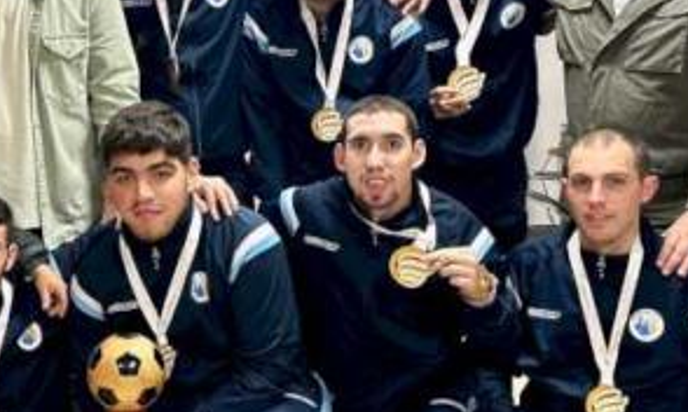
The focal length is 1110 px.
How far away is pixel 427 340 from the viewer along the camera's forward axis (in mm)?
2844

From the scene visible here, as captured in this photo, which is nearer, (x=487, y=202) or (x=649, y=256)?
(x=649, y=256)

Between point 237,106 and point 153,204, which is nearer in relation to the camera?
point 153,204

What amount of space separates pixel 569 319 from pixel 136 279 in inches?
41.5

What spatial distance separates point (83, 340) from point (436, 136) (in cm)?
120

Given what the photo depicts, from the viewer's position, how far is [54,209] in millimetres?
2914

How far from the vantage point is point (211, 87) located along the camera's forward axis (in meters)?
3.17

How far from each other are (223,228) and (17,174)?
1.94 ft

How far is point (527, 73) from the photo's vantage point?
11.0ft

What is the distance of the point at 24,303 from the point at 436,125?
1.30m

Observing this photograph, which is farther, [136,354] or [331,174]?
[331,174]

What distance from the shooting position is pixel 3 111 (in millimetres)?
2837

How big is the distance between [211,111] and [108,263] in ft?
2.12

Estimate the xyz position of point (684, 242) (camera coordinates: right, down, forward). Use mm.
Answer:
(802, 85, 2754)

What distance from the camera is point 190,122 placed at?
124 inches

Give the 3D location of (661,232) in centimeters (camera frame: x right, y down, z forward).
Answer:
(78, 7, 287)

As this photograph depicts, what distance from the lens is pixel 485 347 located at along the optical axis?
9.22ft

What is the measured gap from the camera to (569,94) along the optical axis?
319 centimetres

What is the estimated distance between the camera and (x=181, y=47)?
3139 millimetres

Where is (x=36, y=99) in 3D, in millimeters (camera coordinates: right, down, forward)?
(-807, -280, 2850)

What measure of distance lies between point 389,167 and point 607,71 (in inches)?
28.9
